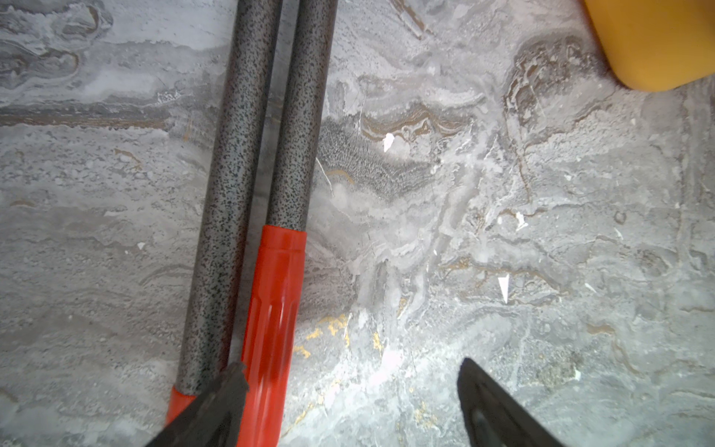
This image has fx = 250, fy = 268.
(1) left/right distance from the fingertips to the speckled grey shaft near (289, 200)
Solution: For the speckled grey shaft near (289, 200): 3.3 cm left.
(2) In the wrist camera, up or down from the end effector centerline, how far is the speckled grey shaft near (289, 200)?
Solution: The speckled grey shaft near (289, 200) is 4.1 cm up.
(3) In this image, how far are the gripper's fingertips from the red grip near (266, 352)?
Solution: Approximately 5.2 cm.
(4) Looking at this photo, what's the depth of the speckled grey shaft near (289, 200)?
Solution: I'd say 13.1 cm.
